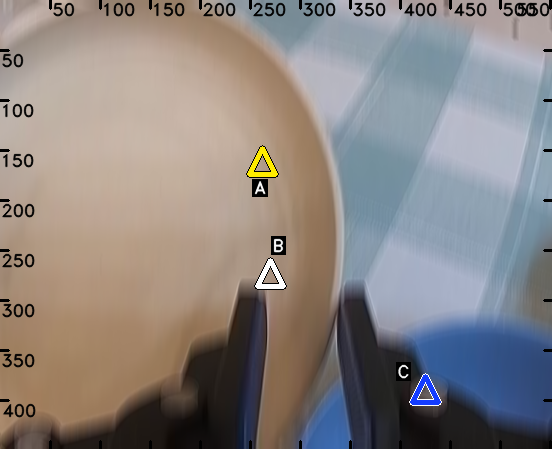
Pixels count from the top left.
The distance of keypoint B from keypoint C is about 7.9 cm.
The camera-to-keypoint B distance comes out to 15.2 cm.
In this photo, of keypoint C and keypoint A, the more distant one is keypoint A.
